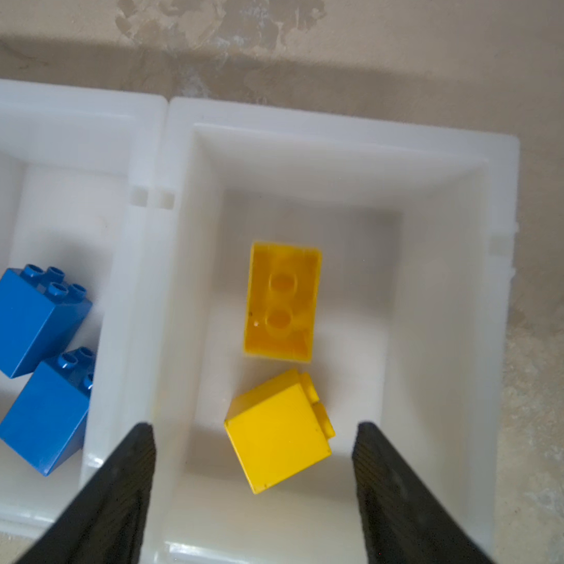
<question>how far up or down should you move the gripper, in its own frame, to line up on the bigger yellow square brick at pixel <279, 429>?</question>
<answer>Go 2 inches down.</answer>
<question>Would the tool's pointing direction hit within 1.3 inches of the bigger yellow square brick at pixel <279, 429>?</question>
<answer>no</answer>
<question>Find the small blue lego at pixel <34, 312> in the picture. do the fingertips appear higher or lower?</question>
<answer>The fingertips are lower in the picture.</answer>
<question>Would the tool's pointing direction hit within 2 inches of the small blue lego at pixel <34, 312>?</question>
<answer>no</answer>
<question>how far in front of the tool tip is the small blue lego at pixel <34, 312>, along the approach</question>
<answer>That'd be 3 inches.</answer>
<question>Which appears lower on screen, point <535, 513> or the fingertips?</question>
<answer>Point <535, 513> is lower in the 2D image.</answer>
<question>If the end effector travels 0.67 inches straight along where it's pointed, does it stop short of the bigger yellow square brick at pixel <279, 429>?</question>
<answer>yes</answer>
